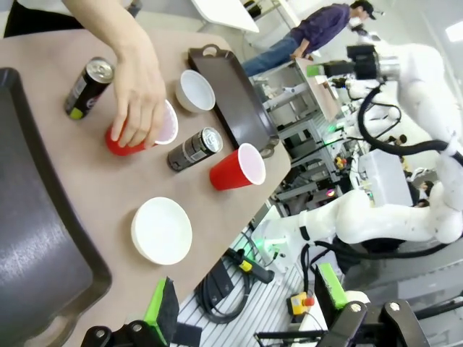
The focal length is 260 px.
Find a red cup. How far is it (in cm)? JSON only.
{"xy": [241, 169], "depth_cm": 54.1}
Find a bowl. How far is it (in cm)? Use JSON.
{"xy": [201, 93], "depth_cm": 65.9}
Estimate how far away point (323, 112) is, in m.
1.912
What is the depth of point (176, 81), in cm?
63.5
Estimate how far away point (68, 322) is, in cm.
26.6
